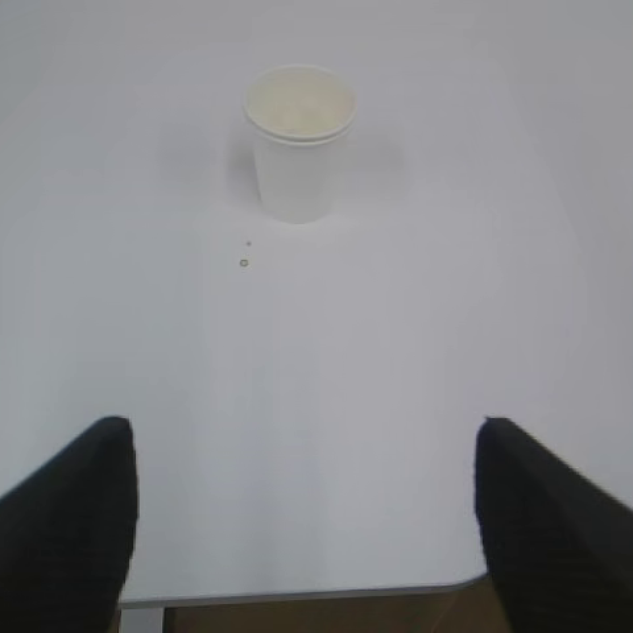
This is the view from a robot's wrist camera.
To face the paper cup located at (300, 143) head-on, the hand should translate 0.0 inches to the left and 0.5 inches up.
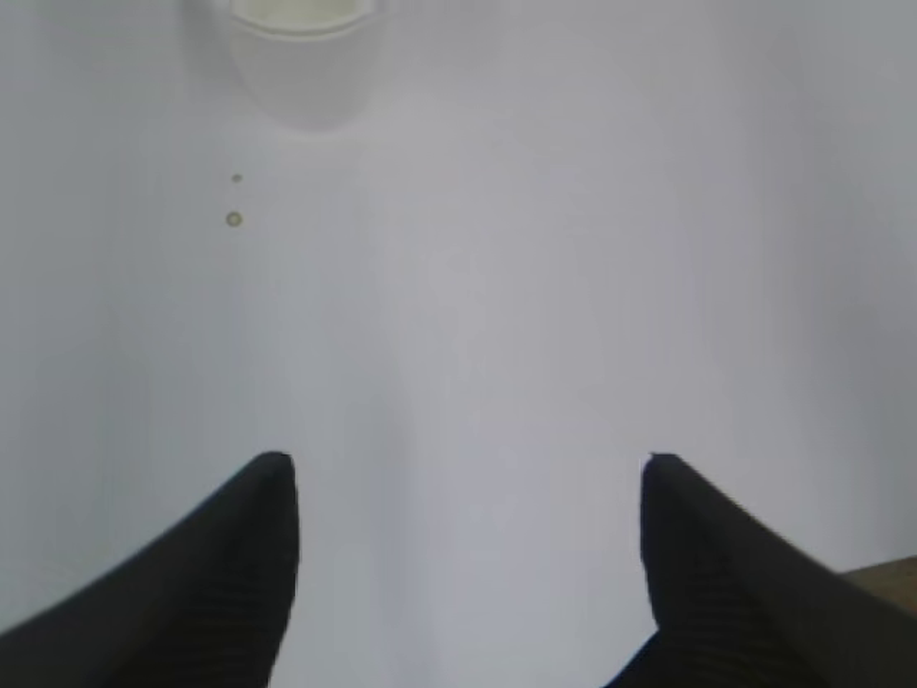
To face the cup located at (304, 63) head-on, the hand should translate 2.5 inches to the left and 2.6 inches up.
